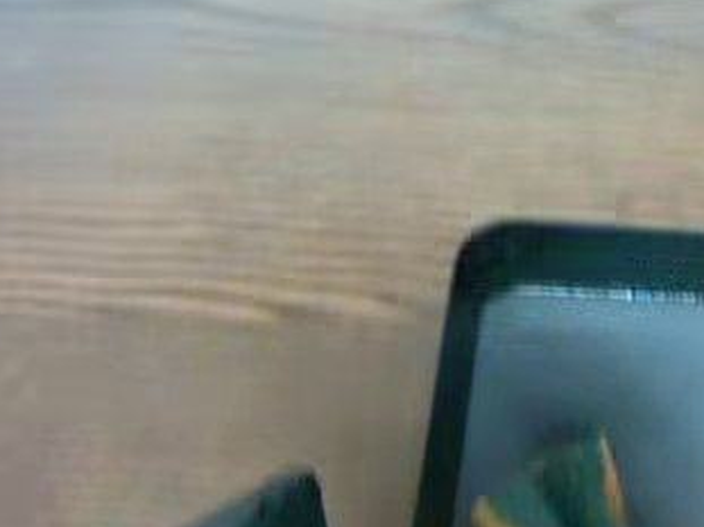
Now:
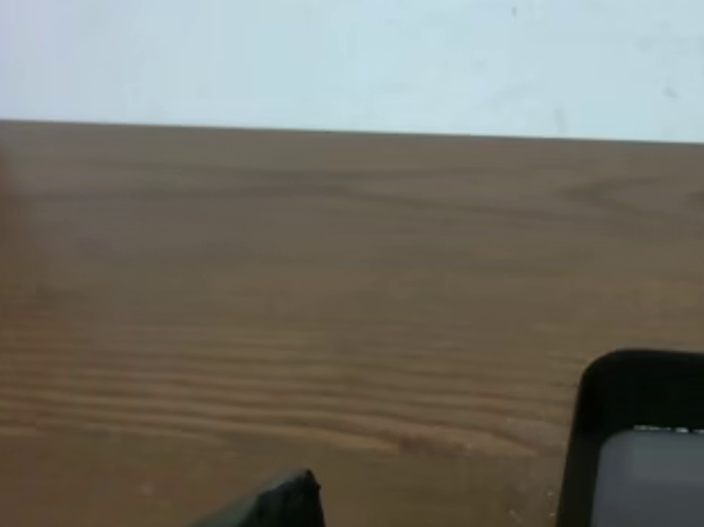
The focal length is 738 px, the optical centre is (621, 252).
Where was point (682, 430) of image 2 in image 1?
[561, 292]
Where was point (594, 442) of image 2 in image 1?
[471, 311]
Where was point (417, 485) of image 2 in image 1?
[298, 356]
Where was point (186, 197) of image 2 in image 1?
out of view
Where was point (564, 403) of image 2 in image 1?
[446, 263]
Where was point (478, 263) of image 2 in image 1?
[351, 99]
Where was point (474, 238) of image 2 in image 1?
[345, 67]
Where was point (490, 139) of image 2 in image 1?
out of view
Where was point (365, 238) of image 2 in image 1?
[221, 67]
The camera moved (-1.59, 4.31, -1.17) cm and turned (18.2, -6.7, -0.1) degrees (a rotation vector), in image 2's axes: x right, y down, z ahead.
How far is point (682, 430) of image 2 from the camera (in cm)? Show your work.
In image 1: (561, 292)
Lens distortion: small
Without the rotation = (561, 292) rotated by (-18.2, 6.7, 0.1) degrees = (647, 540)
Parallax in y = 540 - 430 = 110 px
Pixels from centre = 540 - 252 = 288 px
Depth = (focal length * move down - pixels from centre * move ahead) / parallax = (738 * 4.31 - 288 * (-1.17)) / 110 = (3180.78 - (-336.96)) / 110 = 3517.74 / 110 = 32.0 cm
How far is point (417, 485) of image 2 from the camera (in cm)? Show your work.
In image 1: (298, 356)
Lens distortion: small
Without the rotation = (298, 356) rotated by (-18.2, 6.7, 0.1) degrees = (370, 604)
Parallax in y = 604 - 485 = 119 px
Pixels from centre = 604 - 252 = 352 px
Depth = (focal length * move down - pixels from centre * move ahead) / parallax = (738 * 4.31 - 352 * (-1.17)) / 119 = (3180.78 - (-411.84)) / 119 = 3592.62 / 119 = 30.2 cm
